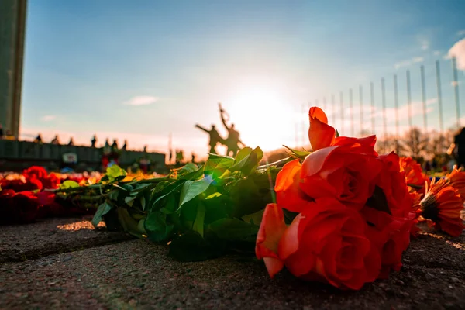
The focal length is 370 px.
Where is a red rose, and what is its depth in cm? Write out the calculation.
Pixel: (319, 244)
Opposite edges: (260, 230), (380, 260)
Apparent span = √((380 - 260)² + (260 - 230)²) = 124 px
Real span ≈ 9.1 cm
Distance from the camera = focal length · real span / apparent span = 370 · 9.1 / 124 = 27.2 cm
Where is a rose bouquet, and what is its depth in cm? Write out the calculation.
Pixel: (338, 211)
Opposite edges: (307, 278), (373, 136)
Apparent span = √((373 - 307)² + (278 - 136)²) = 157 px
Real span ≈ 11.9 cm
Distance from the camera = focal length · real span / apparent span = 370 · 11.9 / 157 = 28.0 cm
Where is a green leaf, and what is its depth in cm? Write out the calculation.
Pixel: (192, 248)
Opposite edges: (170, 246), (222, 250)
Apparent span = √((222 - 170)² + (250 - 246)²) = 52 px
Real span ≈ 5.2 cm
Distance from the camera = focal length · real span / apparent span = 370 · 5.2 / 52 = 37.0 cm
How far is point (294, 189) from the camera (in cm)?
29.0
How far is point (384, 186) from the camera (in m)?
0.290
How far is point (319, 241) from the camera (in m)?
0.266
